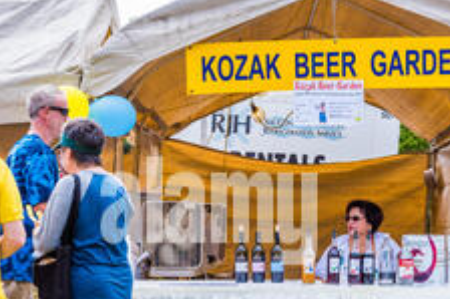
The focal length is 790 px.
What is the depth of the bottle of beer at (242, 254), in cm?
425.0
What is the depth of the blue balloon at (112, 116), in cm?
471.1
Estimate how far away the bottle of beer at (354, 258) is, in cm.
415.0
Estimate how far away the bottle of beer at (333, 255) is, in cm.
416.2
